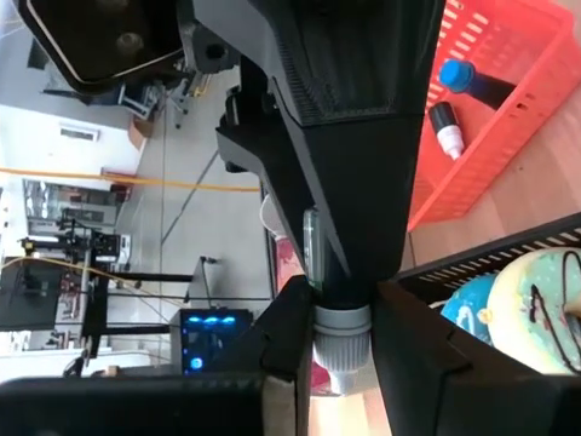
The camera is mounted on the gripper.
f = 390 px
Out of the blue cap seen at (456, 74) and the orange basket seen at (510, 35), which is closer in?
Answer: That's the blue cap.
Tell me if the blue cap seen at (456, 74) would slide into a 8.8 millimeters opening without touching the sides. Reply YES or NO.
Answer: NO
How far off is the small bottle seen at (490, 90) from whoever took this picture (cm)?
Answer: It's about 24.6 centimeters away.
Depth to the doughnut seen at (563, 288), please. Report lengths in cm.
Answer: I'd estimate 18.8 centimeters.
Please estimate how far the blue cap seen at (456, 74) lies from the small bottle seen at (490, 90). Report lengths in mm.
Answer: The distance is about 27 millimeters.
